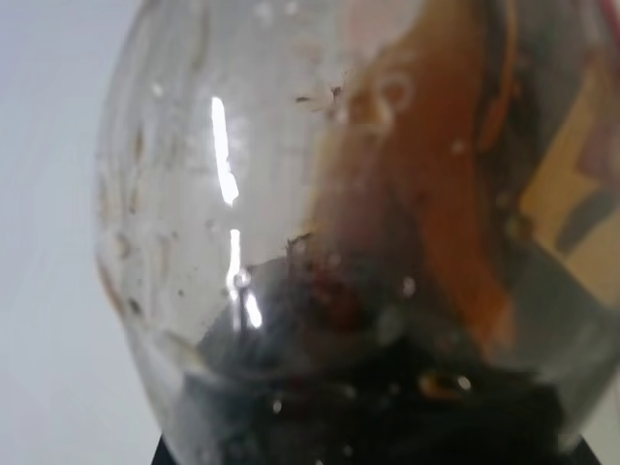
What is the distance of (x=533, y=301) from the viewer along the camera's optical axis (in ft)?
0.544

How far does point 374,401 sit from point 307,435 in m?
0.012

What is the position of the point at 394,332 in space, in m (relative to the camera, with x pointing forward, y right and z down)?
(0.082, 0.019, 0.021)

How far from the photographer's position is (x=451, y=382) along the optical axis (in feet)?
0.200

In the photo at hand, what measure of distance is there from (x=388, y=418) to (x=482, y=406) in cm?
1.4

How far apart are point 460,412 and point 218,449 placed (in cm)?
3.8

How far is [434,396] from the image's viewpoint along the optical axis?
6.0 centimetres

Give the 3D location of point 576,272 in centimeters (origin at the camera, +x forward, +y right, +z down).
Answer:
(17.0, 12.3, 1.7)

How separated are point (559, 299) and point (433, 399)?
143 mm

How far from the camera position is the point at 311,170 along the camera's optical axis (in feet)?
0.583

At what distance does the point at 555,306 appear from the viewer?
16.7cm

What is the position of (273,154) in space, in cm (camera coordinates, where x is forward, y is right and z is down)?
(18.9, -1.6, -4.0)

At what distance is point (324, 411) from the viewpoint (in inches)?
2.40

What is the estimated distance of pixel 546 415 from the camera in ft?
0.200

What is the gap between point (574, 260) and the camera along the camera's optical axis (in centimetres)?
17.1

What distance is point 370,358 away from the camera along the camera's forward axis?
69 millimetres
